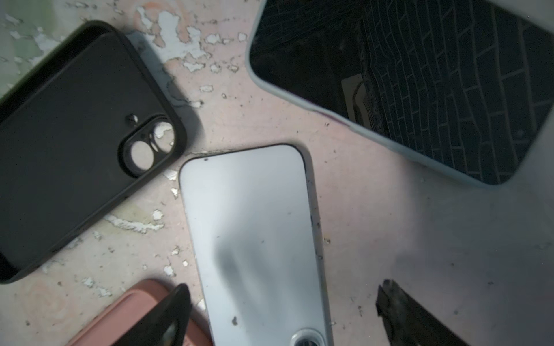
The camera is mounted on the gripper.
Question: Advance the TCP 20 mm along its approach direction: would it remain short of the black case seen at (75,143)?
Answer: Yes

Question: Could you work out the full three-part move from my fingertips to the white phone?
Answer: Left 14 mm; up 8 mm; forward 25 mm

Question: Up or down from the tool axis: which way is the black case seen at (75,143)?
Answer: Up

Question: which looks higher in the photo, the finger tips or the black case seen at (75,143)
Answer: The black case seen at (75,143)

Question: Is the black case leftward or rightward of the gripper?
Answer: Left

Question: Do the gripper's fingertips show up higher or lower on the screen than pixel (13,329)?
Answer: Higher

